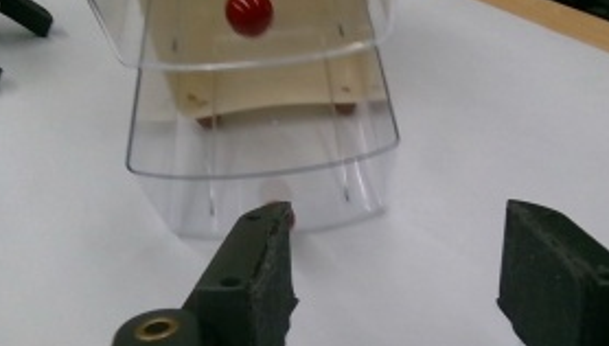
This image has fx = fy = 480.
the surface at (274,215) camera range = 3.9 in
the drawers @ (263,93) camera range = 13.1 in
the surface at (474,296) camera range = 8.7 in
the surface at (575,316) camera range = 2.7 in
the surface at (209,215) camera range = 9.9 in
